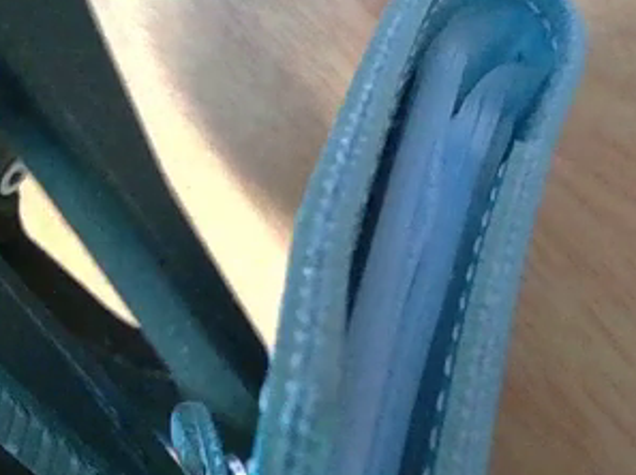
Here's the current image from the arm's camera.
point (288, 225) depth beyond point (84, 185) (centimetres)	5.5
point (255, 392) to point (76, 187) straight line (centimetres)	3.3
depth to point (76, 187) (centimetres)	10.2
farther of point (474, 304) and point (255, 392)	point (255, 392)
